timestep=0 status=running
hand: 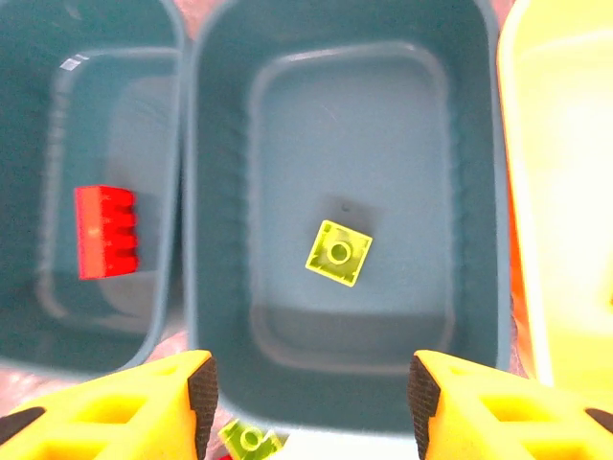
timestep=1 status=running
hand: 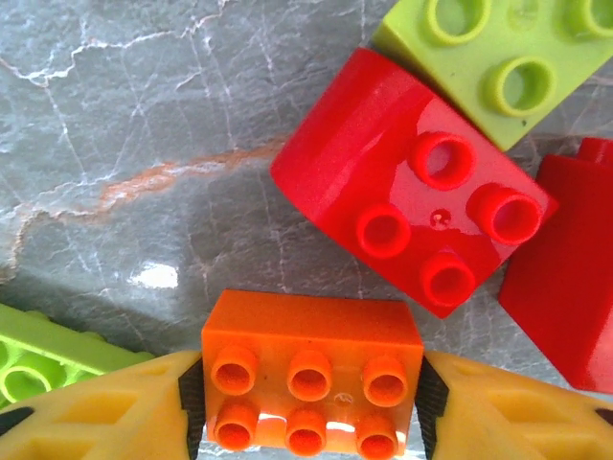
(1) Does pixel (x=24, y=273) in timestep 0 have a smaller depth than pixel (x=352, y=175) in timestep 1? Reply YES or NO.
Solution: NO.
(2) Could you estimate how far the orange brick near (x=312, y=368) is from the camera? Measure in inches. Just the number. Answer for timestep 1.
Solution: 3.1
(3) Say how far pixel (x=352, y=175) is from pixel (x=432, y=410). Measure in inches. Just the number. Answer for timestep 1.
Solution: 2.2
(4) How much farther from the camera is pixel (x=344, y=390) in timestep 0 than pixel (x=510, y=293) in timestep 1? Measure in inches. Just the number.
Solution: 5.4
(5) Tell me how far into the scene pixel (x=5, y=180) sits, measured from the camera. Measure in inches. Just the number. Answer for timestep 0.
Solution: 10.7
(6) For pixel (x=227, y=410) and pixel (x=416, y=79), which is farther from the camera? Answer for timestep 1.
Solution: pixel (x=227, y=410)
